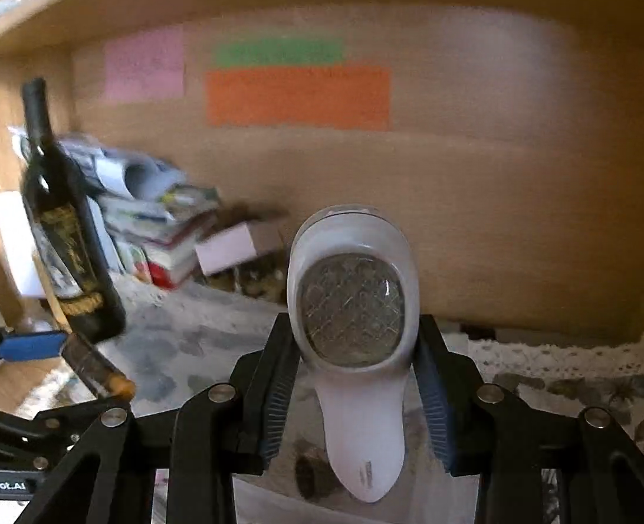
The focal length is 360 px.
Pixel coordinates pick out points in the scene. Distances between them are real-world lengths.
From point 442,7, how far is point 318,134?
0.177 m

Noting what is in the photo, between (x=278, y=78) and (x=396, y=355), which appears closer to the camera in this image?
(x=396, y=355)

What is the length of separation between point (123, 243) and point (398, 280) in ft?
1.107

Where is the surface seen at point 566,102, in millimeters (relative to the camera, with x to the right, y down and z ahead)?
(224, -144, 257)

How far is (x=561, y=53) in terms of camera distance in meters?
0.236

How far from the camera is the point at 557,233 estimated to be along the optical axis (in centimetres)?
31.9

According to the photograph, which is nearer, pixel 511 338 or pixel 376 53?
pixel 376 53

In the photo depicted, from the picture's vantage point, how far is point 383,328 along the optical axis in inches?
4.08

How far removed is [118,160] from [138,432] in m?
0.315

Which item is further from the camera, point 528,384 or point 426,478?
point 528,384

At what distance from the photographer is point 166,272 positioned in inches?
14.23

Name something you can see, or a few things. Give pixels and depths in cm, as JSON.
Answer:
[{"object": "white fabric shaver", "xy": [353, 317], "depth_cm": 10.5}]

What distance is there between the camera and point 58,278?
11.86 inches

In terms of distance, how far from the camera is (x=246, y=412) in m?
0.078

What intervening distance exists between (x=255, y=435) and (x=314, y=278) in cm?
4.8

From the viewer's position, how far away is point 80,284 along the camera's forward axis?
0.315 m

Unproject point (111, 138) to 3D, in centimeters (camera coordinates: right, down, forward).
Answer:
(-30.3, -16.7, 43.5)

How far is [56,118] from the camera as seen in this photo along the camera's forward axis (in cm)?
40.9
